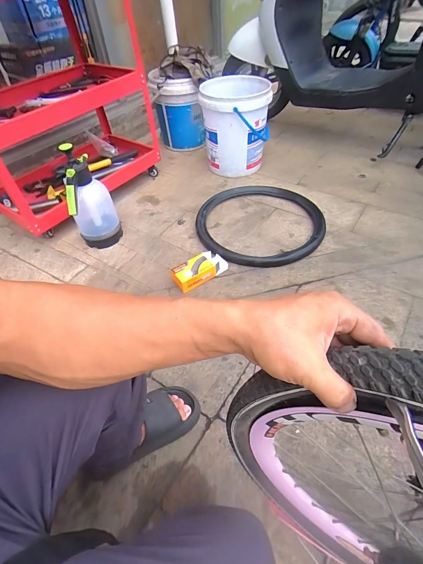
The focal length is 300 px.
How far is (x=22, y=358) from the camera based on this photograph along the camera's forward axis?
0.791 feet

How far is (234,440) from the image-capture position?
0.40 meters

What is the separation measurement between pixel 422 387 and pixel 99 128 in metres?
1.60

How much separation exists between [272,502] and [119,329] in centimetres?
41.1

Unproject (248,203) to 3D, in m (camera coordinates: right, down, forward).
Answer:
(0.152, -0.323, 1.227)

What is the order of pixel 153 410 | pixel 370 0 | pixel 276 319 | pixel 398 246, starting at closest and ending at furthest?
pixel 276 319 < pixel 153 410 < pixel 398 246 < pixel 370 0

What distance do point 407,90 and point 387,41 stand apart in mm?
886

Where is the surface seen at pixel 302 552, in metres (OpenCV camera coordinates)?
(0.155, 0.461, 0.512)

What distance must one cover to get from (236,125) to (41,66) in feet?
2.64

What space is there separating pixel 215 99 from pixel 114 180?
20.29 inches

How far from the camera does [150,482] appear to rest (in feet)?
1.95

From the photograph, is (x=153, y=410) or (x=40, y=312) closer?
(x=40, y=312)

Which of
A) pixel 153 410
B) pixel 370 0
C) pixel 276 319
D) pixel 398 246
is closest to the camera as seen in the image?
pixel 276 319

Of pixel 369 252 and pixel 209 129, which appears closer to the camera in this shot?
pixel 369 252

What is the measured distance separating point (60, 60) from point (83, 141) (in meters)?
0.29

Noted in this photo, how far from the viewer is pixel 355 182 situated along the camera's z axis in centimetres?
126.6

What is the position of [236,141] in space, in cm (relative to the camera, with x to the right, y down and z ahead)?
(10.2, -57.8, 123.1)

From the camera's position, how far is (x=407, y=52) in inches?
64.16

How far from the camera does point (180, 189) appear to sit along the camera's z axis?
4.267ft

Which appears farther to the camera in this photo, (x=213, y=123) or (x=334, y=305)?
(x=213, y=123)

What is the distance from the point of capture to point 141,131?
167.2 centimetres

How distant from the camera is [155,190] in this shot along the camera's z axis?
50.58 inches

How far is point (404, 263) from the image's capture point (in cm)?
96.2
